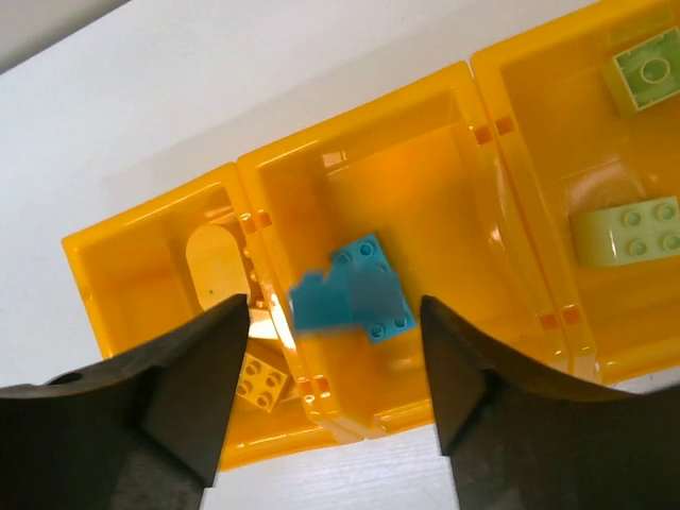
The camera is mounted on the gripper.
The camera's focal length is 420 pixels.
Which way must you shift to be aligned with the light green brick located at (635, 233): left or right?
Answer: right
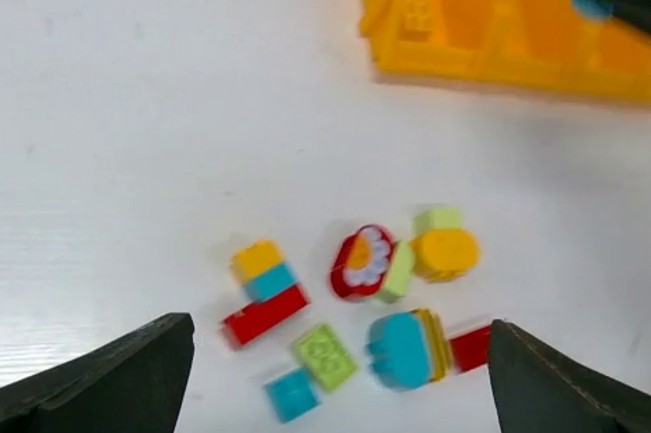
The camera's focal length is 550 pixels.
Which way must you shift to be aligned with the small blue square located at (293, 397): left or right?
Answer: left
